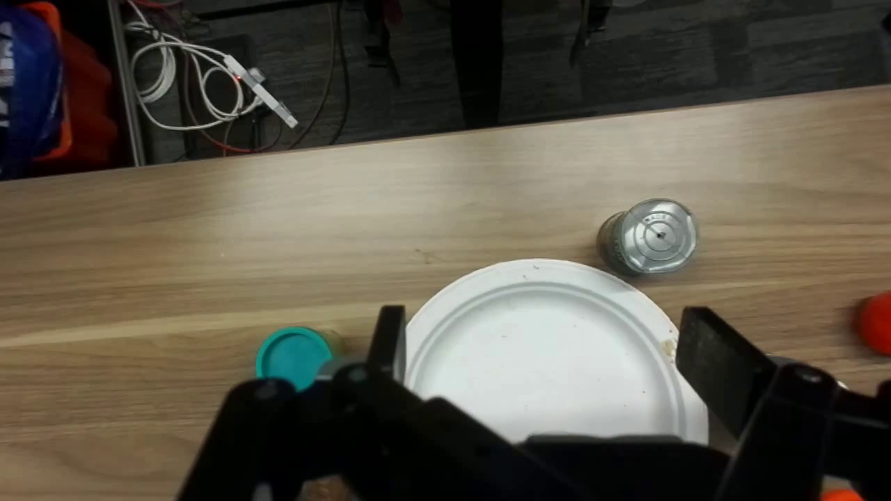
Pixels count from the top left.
Q1. Please tell me how long the green tin can @ [651, 236] is. (Unit: cm)
A1. 6.4 cm

Q2. At what distance from the camera does the teal-lidded green tub @ [295, 357] appear, in cm?
A2. 32.8 cm

Q3. How wide must the gripper open to fit around the green tin can @ [651, 236], in cm?
A3. 4.3 cm

Q4. Which lies at the greater depth: the white plate @ [550, 362] or the green tin can @ [651, 236]?
A4. The white plate

